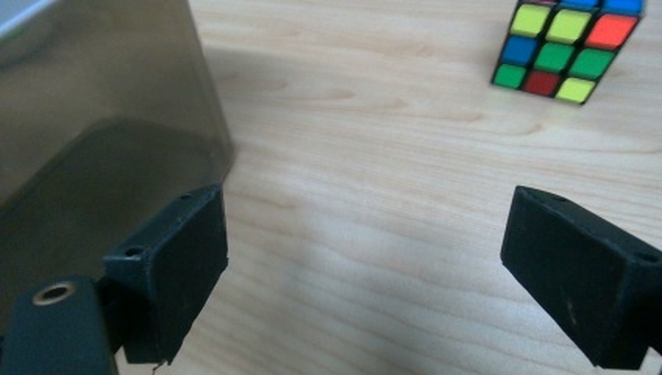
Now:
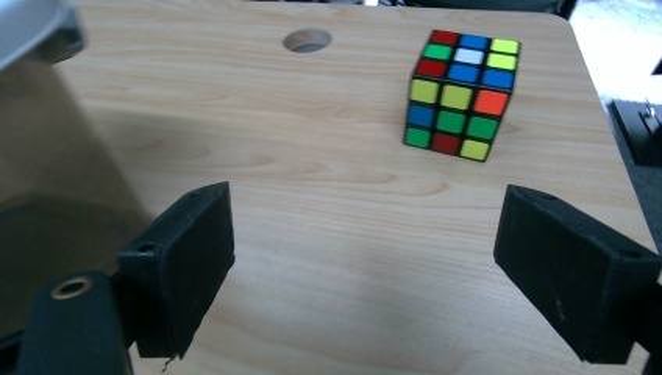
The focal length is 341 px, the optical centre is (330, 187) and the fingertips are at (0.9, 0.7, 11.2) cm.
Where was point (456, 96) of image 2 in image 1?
[569, 23]
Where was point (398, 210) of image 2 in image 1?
[488, 147]
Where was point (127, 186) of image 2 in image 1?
[216, 115]
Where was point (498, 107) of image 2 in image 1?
[620, 35]
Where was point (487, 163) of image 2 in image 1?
[587, 106]
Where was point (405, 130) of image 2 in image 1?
[496, 67]
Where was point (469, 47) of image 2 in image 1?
out of view
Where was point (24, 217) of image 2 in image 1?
[114, 138]
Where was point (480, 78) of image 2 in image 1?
[602, 2]
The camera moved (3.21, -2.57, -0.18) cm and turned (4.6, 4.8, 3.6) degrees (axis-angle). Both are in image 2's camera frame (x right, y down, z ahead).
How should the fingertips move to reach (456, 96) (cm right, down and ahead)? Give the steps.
Same point in image 1: (569, 23)
Lens distortion: small
Corrected for the turn = (569, 23) rotated by (-4.6, -4.8, -3.6) degrees = (513, 50)
Disparity in x = 513 - 456 = 57 px
Pixels from centre = 513 - 330 = 183 px
Depth = (focal length · move right - pixels from centre · move ahead) / disparity = (341 · 3.21 - 183 · (-0.18)) / 57 = (1094.61 - (-32.94)) / 57 = 1127.55 / 57 = 19.8 cm
Right of the camera = (x - centre x) · depth / focal length = (456 - 330) · 19.8 / 341 = 7.3 cm
Down from the camera = (y - centre y) · depth / focal length = (96 - 187) · 19.8 / 341 = -5.3 cm
Offset = (right, down, depth) - fingertips = (7.3, -5.3, 19.8) - (0.9, 0.7, 11.2) = (6.4, -6.0, 8.6) cm
If I closed now, would that point be between the fingertips? no
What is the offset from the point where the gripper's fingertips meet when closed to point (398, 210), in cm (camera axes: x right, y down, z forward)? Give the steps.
Same point in image 1: (488, 147)
Lens distortion: small
Corrected for the turn = (488, 147) rotated by (-4.6, -4.8, -3.6) degrees = (452, 167)
Disparity in x = 452 - 398 = 54 px
Pixels from centre = 452 - 330 = 122 px
Depth = (focal length · move right - pixels from centre · move ahead) / disparity = (341 · 3.21 - 122 · (-0.18)) / 54 = (1094.61 - (-21.96)) / 54 = 1116.57 / 54 = 20.7 cm
Right of the camera = (x - centre x) · depth / focal length = (398 - 330) · 20.7 / 341 = 4.1 cm
Down from the camera = (y - centre y) · depth / focal length = (210 - 187) · 20.7 / 341 = 1.4 cm
Offset = (right, down, depth) - fingertips = (4.1, 1.4, 20.7) - (0.9, 0.7, 11.2) = (3.2, 0.7, 9.5) cm
If I closed now, would that point be between the fingertips? no
